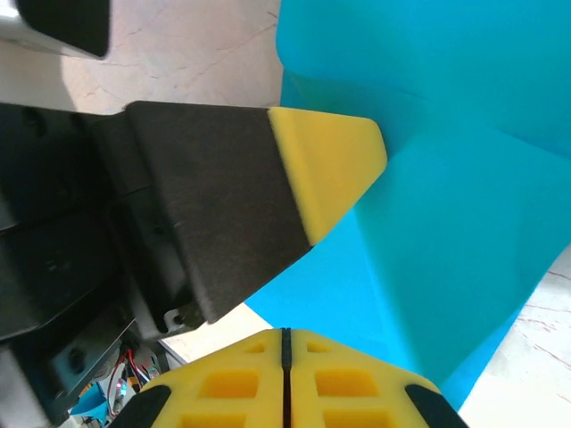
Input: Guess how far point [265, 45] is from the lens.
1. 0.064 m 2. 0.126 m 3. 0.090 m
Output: 2. 0.126 m
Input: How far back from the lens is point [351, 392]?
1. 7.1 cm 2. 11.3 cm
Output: 1. 7.1 cm
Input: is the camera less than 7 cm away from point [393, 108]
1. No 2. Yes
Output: 1. No
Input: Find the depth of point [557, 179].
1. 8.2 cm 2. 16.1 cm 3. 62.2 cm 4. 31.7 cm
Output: 1. 8.2 cm
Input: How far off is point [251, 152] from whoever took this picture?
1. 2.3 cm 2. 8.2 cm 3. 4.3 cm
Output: 2. 8.2 cm
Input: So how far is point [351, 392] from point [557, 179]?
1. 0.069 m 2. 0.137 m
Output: 1. 0.069 m
